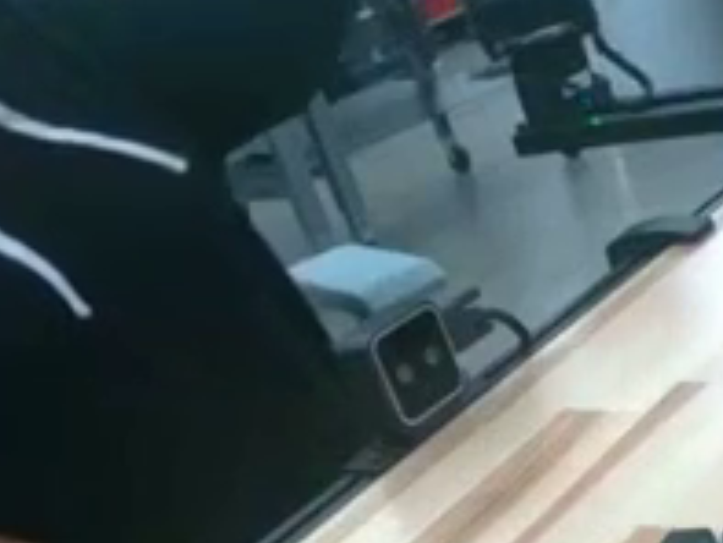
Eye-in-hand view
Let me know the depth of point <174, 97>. Approximately 656mm.
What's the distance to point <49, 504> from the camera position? Approximately 557mm.
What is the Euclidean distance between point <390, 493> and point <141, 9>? Approximately 305mm.
